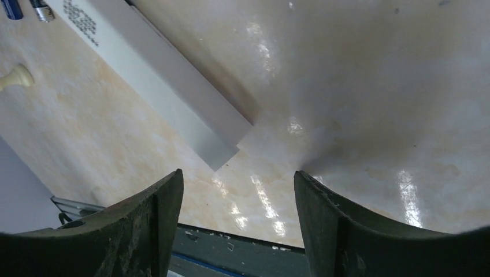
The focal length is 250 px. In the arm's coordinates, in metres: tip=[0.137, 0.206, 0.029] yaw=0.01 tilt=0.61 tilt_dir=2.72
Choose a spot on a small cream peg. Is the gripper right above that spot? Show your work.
Small cream peg: at (19, 77)
Spot straight below the gripper: (255, 156)
Error right in the picture ≈ -0.291 m
Error up in the picture ≈ -0.002 m
Picture right, in the arm's axes = (cos(yaw), sin(yaw)) = (cos(0.01), sin(0.01)) = (1.000, 0.010)
Picture up, in the arm's axes = (-sin(yaw), cos(yaw)) = (-0.010, 1.000)
Move = error right * picture right + error up * picture up = -0.291 * (1.000, 0.010) + (-0.002) * (-0.010, 1.000) = (-0.291, -0.005) m
Goal = tip + move = (0.137, 0.206) + (-0.291, -0.005) = (-0.154, 0.201) m
Distance to move = sqrt((-0.291)^2 + (-0.005)^2) = 0.291 m
Lined up (within 0.02 m)? 0.291 >= 0.02, so no
